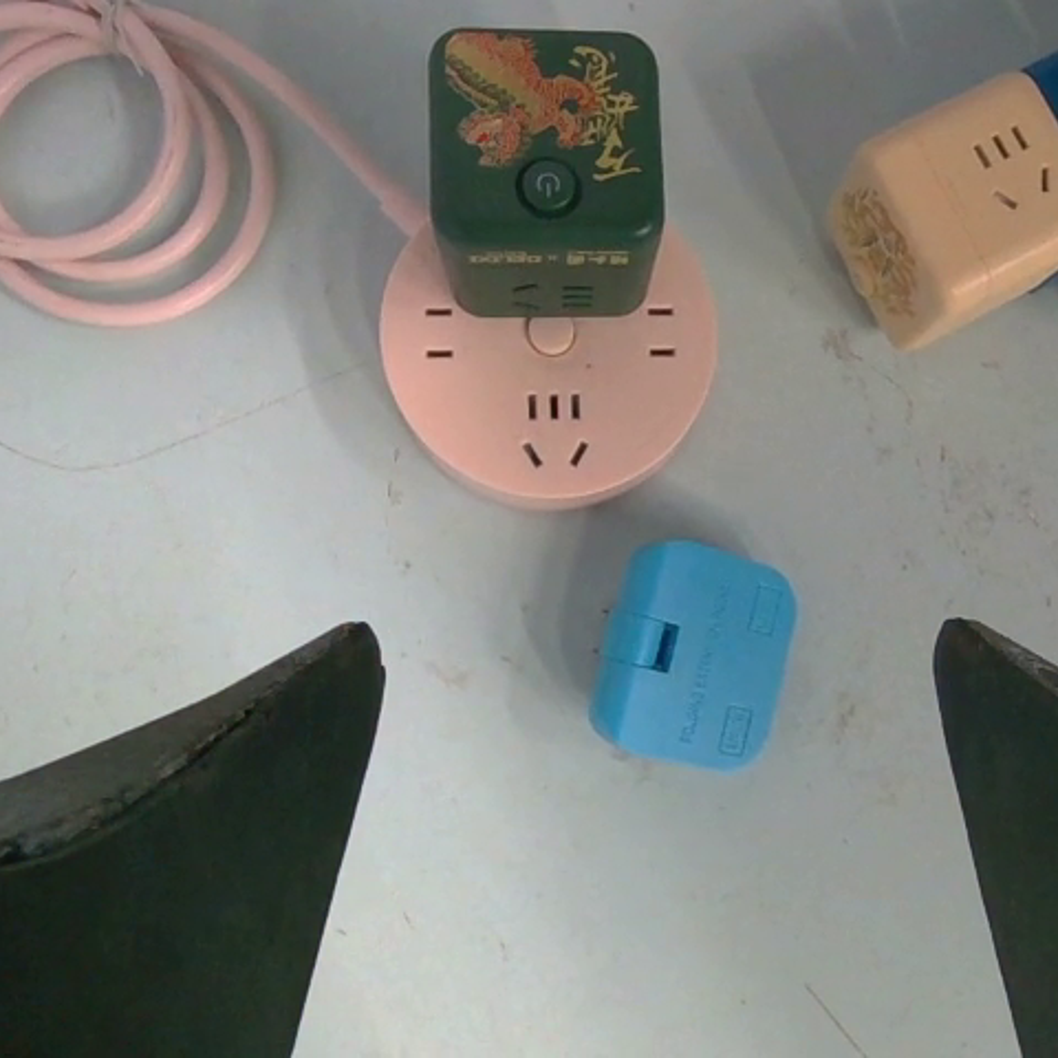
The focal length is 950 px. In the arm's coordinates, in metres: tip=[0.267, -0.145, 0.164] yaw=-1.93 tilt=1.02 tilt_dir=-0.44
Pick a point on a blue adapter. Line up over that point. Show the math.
Blue adapter: at (702, 622)
Going straight down, the gripper lands at: (604, 651)
Offset right in the image: about 0.029 m
Offset up in the image: about 0.009 m
Image right, in the arm's axes = (cos(yaw), sin(yaw)) = (cos(-1.93), sin(-1.93)) = (-0.352, -0.936)
Image up, in the arm's axes = (-sin(yaw), cos(yaw)) = (0.936, -0.352)
Move = offset right * image right + offset up * image up = 0.029 * (-0.352, -0.936) + 0.009 * (0.936, -0.352) = (-0.002, -0.030) m
Target = tip + move = (0.267, -0.145) + (-0.002, -0.030) = (0.265, -0.175) m
Distance to move = sqrt((-0.002)^2 + (-0.030)^2) = 0.030 m
Lined up to begin with (within 0.02 m)? 0.030 >= 0.02, so no
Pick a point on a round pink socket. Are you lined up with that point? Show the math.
Round pink socket: at (552, 406)
Going straight down, the gripper lands at: (604, 651)
Offset right in the image: about -0.017 m
Offset up in the image: about 0.073 m
Image right, in the arm's axes = (cos(yaw), sin(yaw)) = (cos(-1.93), sin(-1.93)) = (-0.352, -0.936)
Image up, in the arm's axes = (-sin(yaw), cos(yaw)) = (0.936, -0.352)
Move = offset right * image right + offset up * image up = -0.017 * (-0.352, -0.936) + 0.073 * (0.936, -0.352) = (0.074, -0.010) m
Target = tip + move = (0.267, -0.145) + (0.074, -0.010) = (0.341, -0.155) m
Distance to move = sqrt(0.074^2 + (-0.010)^2) = 0.075 m
Lined up (within 0.02 m)? 0.075 >= 0.02, so no
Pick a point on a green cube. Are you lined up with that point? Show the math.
Green cube: at (545, 93)
Going straight down, the gripper lands at: (604, 651)
Offset right in the image: about -0.020 m
Offset up in the image: about 0.133 m
Image right, in the arm's axes = (cos(yaw), sin(yaw)) = (cos(-1.93), sin(-1.93)) = (-0.352, -0.936)
Image up, in the arm's axes = (-sin(yaw), cos(yaw)) = (0.936, -0.352)
Move = offset right * image right + offset up * image up = -0.020 * (-0.352, -0.936) + 0.133 * (0.936, -0.352) = (0.132, -0.028) m
Target = tip + move = (0.267, -0.145) + (0.132, -0.028) = (0.399, -0.173) m
Distance to move = sqrt(0.132^2 + (-0.028)^2) = 0.135 m
Lined up (within 0.02 m)? 0.135 >= 0.02, so no
